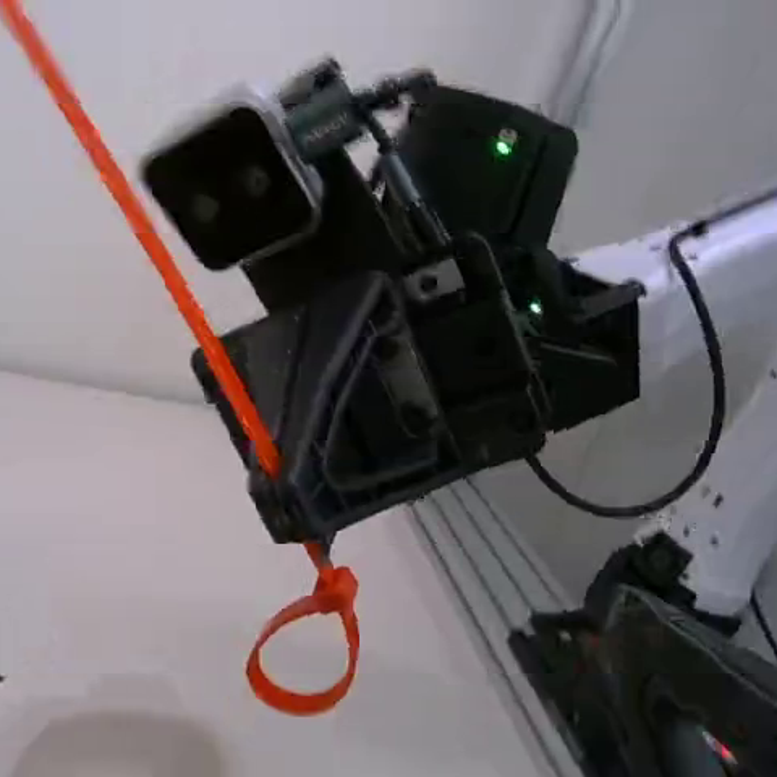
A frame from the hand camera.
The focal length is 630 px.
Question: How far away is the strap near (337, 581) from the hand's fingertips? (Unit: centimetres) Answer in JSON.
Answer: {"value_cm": 4.1}

